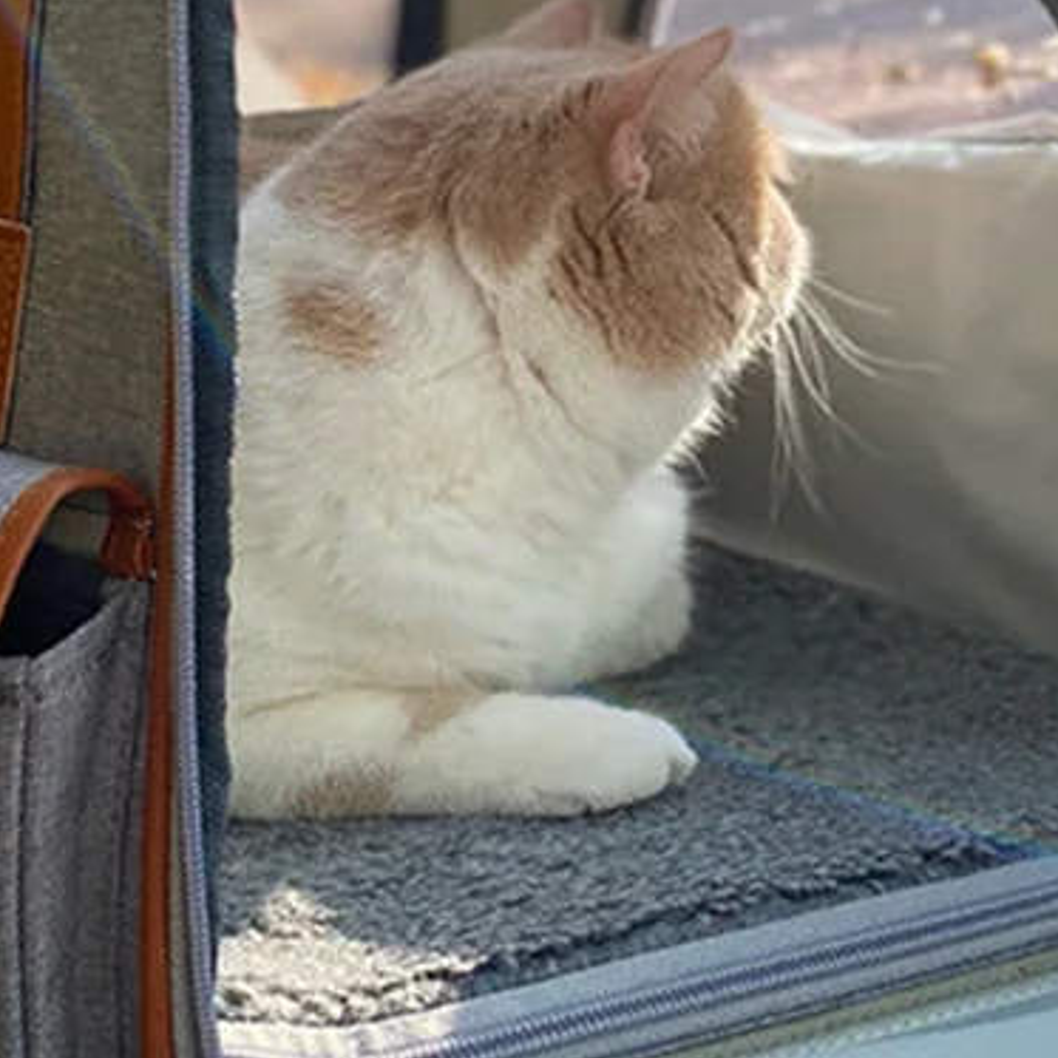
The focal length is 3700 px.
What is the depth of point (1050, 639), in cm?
105.8
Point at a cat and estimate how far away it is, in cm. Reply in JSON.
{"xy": [492, 418], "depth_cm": 91.5}
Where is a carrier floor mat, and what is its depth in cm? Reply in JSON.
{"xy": [744, 829], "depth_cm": 89.4}
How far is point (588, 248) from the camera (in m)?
0.91
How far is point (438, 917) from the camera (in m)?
0.84
